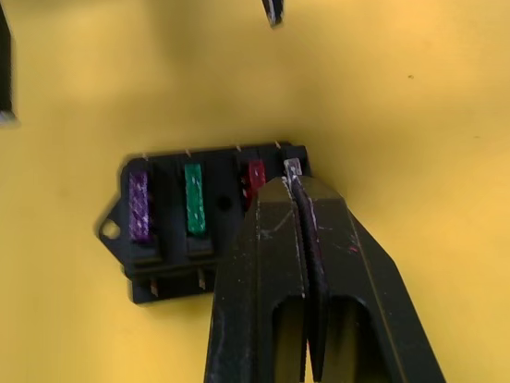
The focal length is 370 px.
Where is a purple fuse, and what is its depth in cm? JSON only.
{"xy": [139, 179], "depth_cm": 11.9}
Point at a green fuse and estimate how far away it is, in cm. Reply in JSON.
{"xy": [194, 186], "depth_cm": 12.1}
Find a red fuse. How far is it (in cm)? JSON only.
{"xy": [257, 175], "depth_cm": 12.2}
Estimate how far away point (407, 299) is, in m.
0.061
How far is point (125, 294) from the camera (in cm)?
12.7
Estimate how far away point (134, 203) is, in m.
0.116
